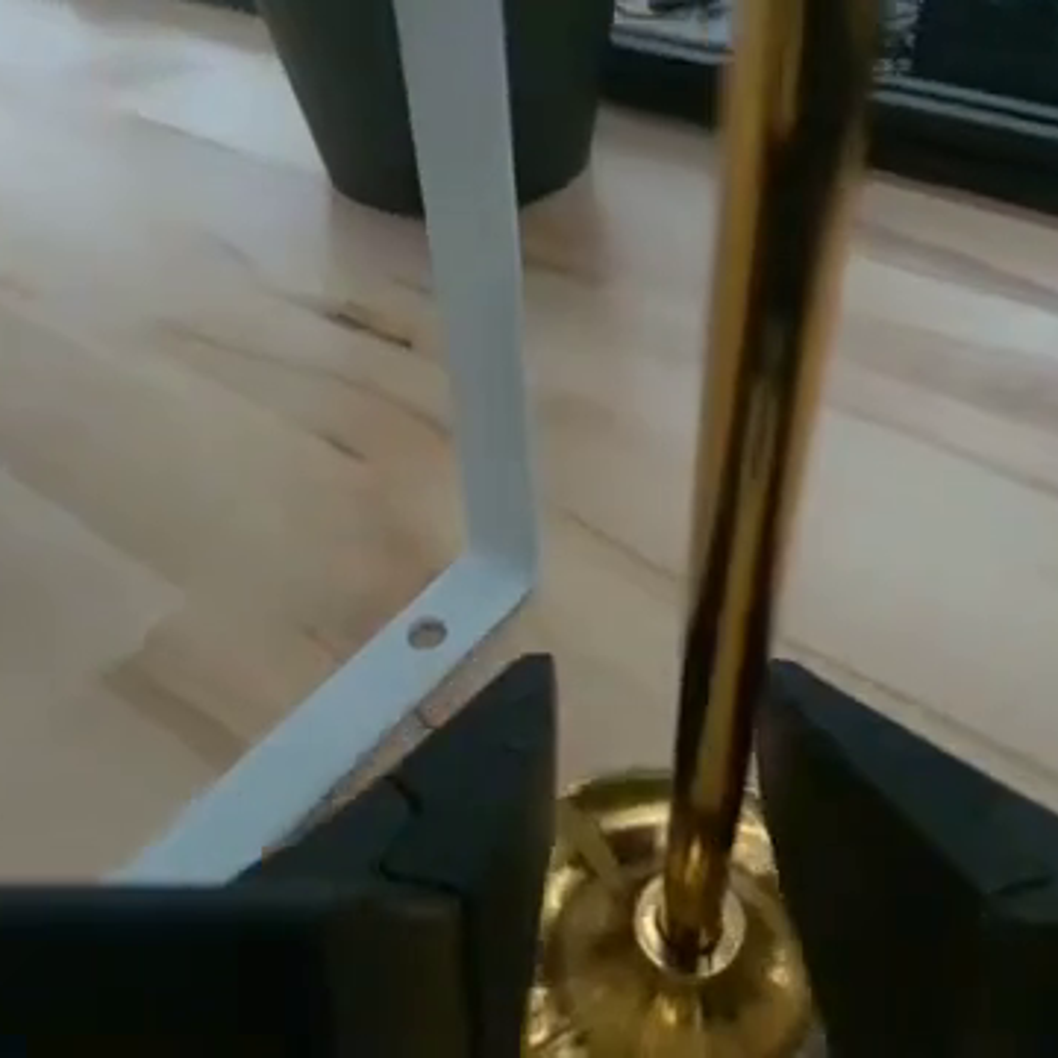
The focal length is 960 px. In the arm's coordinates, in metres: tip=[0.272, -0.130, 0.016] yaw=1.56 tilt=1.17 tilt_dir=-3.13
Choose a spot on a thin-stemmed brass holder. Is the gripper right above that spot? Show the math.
Thin-stemmed brass holder: pixel (668, 974)
Going straight down, the gripper lands at: (661, 826)
Error right in the image ≈ -0.001 m
Error up in the image ≈ -0.020 m
Image right, in the arm's axes = (cos(yaw), sin(yaw)) = (cos(1.56), sin(1.56)) = (0.011, 1.000)
Image up, in the arm's axes = (-sin(yaw), cos(yaw)) = (-1.000, 0.011)
Move = error right * image right + error up * image up = -0.001 * (0.011, 1.000) + (-0.020) * (-1.000, 0.011) = (0.020, -0.001) m
Goal = tip + move = (0.272, -0.130) + (0.020, -0.001) = (0.292, -0.131) m
Length of the move = sqrt(0.020^2 + (-0.001)^2) = 0.02002 m
Lined up (within 0.02 m)? 0.02002 >= 0.02, so no
